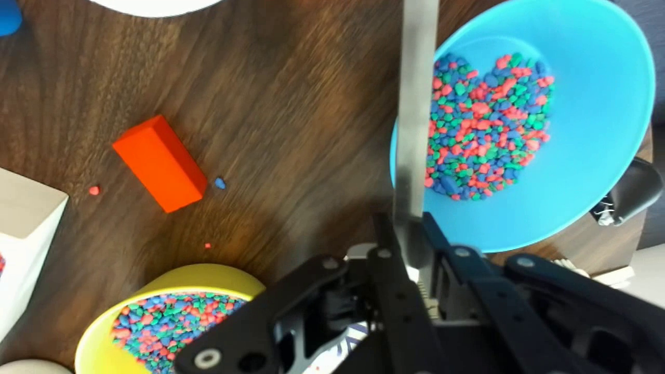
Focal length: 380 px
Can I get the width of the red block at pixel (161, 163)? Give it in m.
Roughly 0.037 metres

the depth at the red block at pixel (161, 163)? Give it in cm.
Roughly 25.2 centimetres

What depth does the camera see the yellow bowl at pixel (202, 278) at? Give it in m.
Roughly 0.273 metres

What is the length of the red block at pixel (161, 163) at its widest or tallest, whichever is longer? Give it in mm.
Roughly 62 millimetres

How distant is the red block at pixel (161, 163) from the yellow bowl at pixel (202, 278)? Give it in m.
Roughly 0.086 metres

